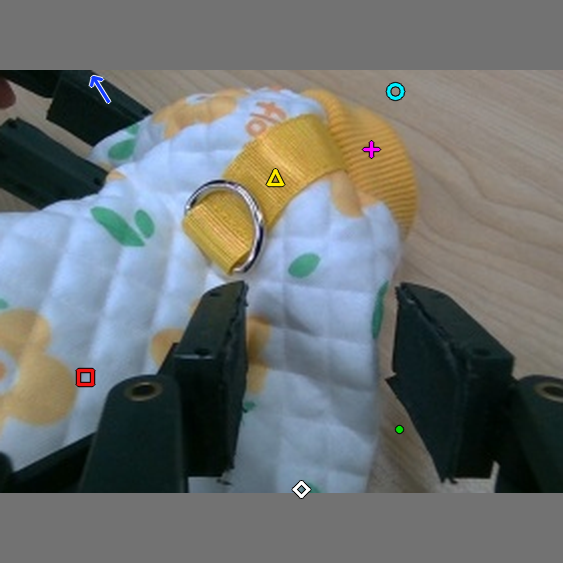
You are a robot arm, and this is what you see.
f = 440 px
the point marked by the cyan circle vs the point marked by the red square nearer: The point marked by the red square
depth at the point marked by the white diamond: 0.098 m
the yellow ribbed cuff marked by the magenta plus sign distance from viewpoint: 0.127 m
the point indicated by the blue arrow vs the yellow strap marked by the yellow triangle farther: The point indicated by the blue arrow
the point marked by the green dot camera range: 0.121 m
